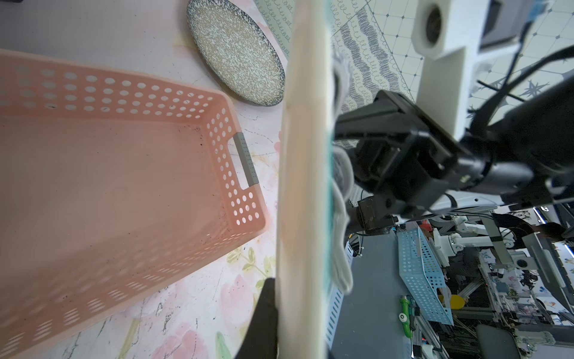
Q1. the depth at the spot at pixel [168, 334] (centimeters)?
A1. Maybe 24.1 centimeters.

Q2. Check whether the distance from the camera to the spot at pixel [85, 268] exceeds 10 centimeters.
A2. yes

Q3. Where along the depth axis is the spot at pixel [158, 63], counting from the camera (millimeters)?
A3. Approximately 344 millimeters.

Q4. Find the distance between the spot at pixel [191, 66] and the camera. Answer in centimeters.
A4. 39.0 centimeters from the camera.

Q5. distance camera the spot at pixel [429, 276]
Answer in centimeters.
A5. That's 90.8 centimeters.

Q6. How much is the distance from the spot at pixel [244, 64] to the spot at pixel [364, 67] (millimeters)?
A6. My estimate is 398 millimeters.

